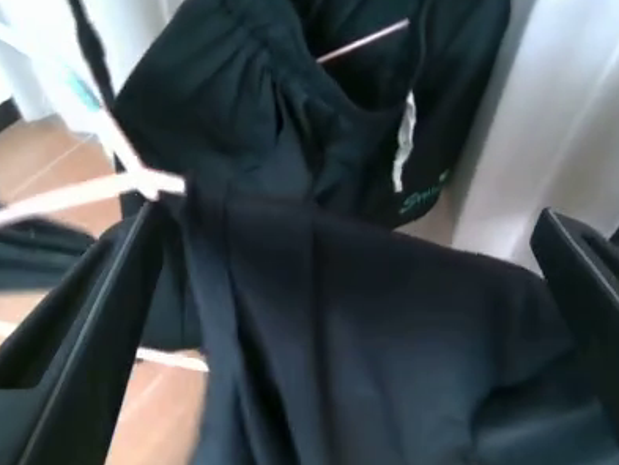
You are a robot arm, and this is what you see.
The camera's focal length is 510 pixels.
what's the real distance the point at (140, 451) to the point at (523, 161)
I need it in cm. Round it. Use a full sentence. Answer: The real-world distance between the point at (140, 451) and the point at (523, 161) is approximately 100 centimeters.
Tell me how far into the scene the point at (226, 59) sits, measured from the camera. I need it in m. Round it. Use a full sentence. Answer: The range from the camera to the point at (226, 59) is 0.44 meters.
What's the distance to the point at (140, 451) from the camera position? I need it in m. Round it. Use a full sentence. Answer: In this image, the depth of the point at (140, 451) is roughly 1.13 meters.
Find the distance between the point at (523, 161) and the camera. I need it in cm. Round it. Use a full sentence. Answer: In camera coordinates, the point at (523, 161) has a depth of 66 centimeters.
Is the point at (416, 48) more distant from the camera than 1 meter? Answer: No.
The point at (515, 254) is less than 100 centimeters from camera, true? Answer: Yes.
